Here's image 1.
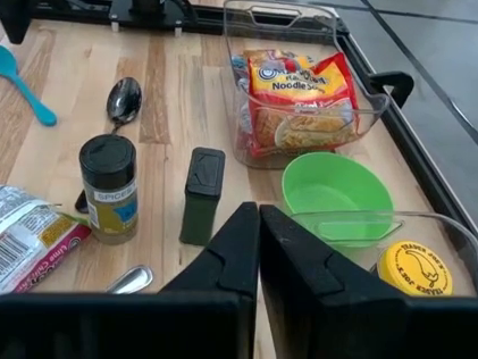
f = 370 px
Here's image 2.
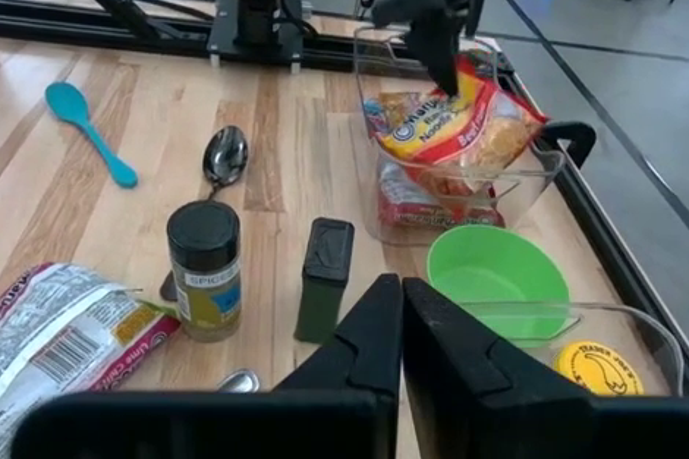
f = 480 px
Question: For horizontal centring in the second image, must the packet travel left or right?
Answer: right

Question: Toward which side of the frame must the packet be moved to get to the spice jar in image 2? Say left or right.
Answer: right

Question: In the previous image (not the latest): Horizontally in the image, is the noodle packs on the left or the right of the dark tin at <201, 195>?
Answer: right

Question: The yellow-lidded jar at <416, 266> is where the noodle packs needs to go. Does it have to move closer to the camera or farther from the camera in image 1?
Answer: closer

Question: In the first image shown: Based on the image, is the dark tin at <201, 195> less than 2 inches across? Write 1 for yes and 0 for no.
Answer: 1

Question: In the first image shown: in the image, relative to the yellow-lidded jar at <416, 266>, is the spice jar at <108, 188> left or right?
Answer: left

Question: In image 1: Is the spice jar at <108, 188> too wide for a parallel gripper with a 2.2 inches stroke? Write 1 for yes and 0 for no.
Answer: 0

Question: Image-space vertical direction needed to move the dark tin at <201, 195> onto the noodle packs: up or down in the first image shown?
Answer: up

